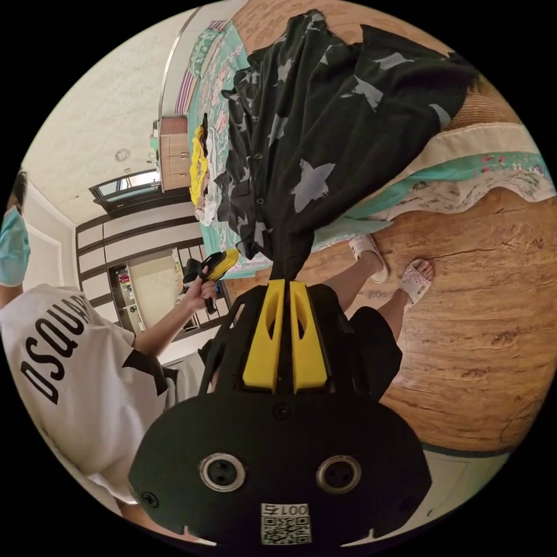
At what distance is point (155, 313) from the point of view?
2.641m

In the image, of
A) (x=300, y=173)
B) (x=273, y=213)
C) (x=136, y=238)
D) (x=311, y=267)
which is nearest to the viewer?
(x=300, y=173)

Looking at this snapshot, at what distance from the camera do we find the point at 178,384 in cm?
24.5

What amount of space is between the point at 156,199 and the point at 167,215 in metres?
0.413

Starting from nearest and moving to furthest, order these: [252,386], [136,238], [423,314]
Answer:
[252,386] < [423,314] < [136,238]

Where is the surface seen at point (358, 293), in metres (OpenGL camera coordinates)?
(0.441, -0.054, -0.849)

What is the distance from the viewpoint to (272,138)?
0.776 ft

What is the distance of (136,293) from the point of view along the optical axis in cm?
243.4

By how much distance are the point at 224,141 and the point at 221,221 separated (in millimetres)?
325

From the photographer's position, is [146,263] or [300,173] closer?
[300,173]

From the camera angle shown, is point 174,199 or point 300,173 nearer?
point 300,173

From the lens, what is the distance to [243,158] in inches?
14.14

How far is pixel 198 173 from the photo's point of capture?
824mm

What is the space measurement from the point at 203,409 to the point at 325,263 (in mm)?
991

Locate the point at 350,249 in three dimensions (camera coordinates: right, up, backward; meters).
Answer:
(0.372, 0.180, -0.800)

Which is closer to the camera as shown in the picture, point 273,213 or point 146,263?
point 273,213

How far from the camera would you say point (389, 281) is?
68.2 cm

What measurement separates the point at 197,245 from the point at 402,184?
320.9cm

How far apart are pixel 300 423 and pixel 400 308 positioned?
2.075ft

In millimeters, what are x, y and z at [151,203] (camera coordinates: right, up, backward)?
(-2391, 1473, -2254)

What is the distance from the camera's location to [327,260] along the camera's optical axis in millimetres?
952

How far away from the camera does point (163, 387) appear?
0.226 metres

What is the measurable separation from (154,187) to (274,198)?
112.45 inches
